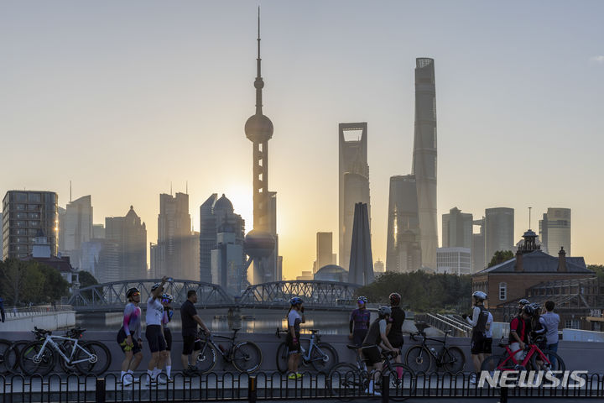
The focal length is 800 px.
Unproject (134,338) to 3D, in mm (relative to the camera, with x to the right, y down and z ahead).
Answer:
(-3838, 3146, 18344)

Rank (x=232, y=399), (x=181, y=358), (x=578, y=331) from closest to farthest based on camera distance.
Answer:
(x=232, y=399) < (x=181, y=358) < (x=578, y=331)

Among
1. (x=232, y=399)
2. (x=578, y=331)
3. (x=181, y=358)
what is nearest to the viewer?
(x=232, y=399)

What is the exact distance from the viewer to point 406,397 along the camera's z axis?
57.9 ft

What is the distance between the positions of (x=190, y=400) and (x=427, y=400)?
5289mm

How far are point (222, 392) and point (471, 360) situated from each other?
25.6 ft

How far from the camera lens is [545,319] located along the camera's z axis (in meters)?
19.7

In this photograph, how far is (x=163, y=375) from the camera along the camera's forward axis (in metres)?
18.3

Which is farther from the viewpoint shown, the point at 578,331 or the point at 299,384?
the point at 578,331

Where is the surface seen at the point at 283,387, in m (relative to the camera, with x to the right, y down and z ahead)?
(-0.41, 4.25, 18.31)

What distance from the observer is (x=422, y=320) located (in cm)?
7450

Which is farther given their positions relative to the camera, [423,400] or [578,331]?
[578,331]

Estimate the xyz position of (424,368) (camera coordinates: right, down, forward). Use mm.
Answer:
(3239, 4410, 21078)

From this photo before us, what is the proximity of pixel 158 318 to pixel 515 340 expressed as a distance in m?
8.46

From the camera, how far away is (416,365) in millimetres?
21016

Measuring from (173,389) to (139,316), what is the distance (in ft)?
7.57

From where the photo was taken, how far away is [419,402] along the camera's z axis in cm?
1770

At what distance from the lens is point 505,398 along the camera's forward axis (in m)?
16.0

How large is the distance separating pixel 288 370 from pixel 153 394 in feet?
10.3

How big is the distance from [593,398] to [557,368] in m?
1.36

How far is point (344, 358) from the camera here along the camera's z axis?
2170cm

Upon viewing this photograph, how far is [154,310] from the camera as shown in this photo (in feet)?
60.0

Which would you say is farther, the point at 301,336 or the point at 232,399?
the point at 301,336
